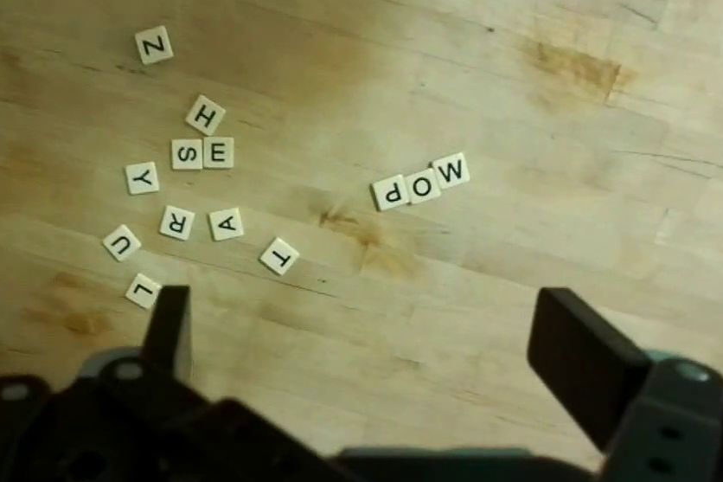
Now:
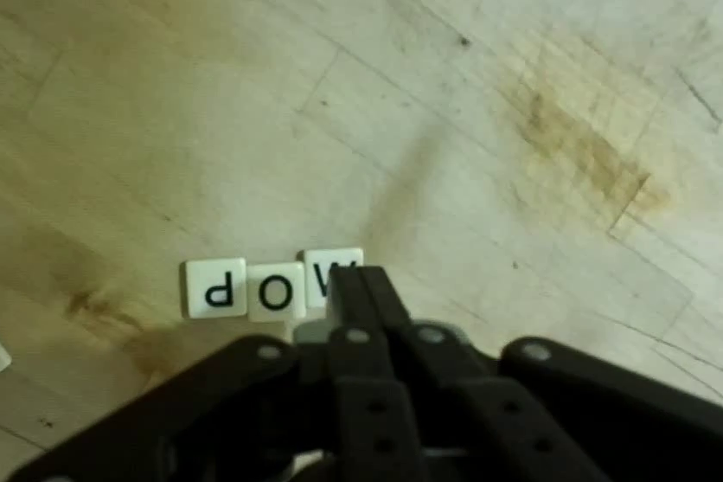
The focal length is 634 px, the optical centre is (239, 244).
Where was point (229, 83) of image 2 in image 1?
[372, 90]
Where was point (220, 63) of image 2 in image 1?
[365, 82]
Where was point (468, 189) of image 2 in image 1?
[513, 104]
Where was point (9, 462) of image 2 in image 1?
[309, 304]
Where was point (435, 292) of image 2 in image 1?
[510, 163]
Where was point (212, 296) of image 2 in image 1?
[389, 197]
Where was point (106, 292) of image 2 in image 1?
[336, 209]
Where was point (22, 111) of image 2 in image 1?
[277, 133]
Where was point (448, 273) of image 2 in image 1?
[514, 152]
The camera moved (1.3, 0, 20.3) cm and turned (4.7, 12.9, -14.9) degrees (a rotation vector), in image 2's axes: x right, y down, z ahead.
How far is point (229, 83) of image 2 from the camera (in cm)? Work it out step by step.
In image 1: (372, 90)
Lens distortion: small
Without the rotation = (372, 90) rotated by (-4.7, -12.9, 14.9) degrees = (255, 167)
Shift in y = 167 - 83 = 84 px
Pixels from centre = 167 - 244 = -77 px
Depth = (focal length × move down - pixels from centre × move ahead) / shift = (634 × 0 - (-77) × 20.3) / 84 = (0 - (-1563.1)) / 84 = 1563.1 / 84 = 18.6 cm
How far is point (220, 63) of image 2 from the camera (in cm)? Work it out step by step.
In image 1: (365, 82)
Lens distortion: small
Without the rotation = (365, 82) rotated by (-4.7, -12.9, 14.9) degrees = (250, 157)
Shift in y = 157 - 63 = 94 px
Pixels from centre = 157 - 244 = -87 px
Depth = (focal length × move down - pixels from centre × move ahead) / shift = (634 × 0 - (-87) × 20.3) / 94 = (0 - (-1766.1)) / 94 = 1766.1 / 94 = 18.8 cm
